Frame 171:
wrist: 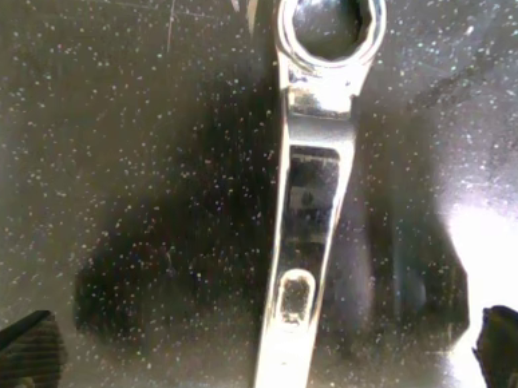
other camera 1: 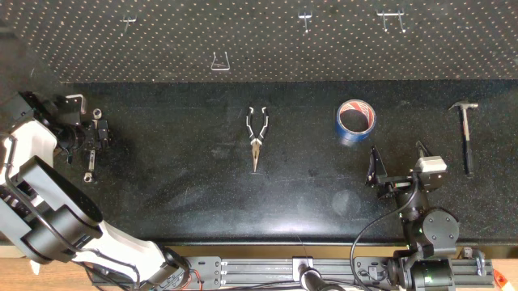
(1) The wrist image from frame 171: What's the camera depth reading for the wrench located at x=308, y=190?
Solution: 91 millimeters
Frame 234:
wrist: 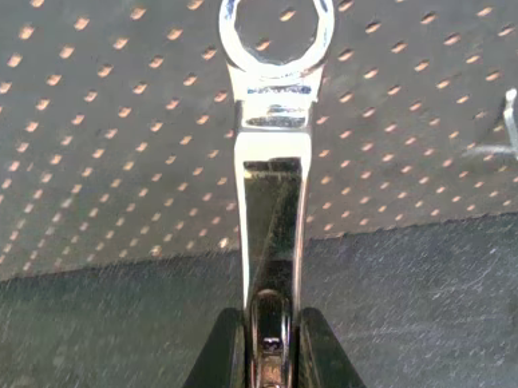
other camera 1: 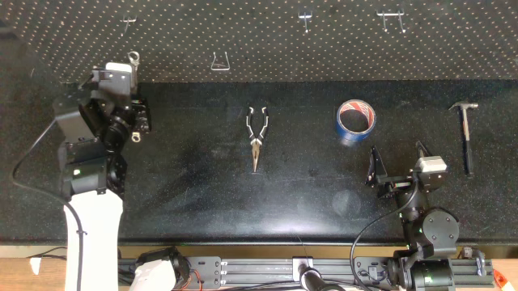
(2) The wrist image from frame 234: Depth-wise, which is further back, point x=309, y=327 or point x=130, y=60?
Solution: point x=130, y=60
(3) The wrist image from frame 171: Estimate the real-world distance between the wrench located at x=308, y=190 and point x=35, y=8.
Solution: 74 millimeters
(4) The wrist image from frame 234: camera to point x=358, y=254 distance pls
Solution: 321 millimeters
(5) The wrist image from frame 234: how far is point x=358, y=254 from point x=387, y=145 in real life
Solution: 97 millimeters
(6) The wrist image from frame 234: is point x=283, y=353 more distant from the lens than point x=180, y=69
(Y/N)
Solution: N
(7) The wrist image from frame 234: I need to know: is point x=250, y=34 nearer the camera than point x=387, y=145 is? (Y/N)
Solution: Y
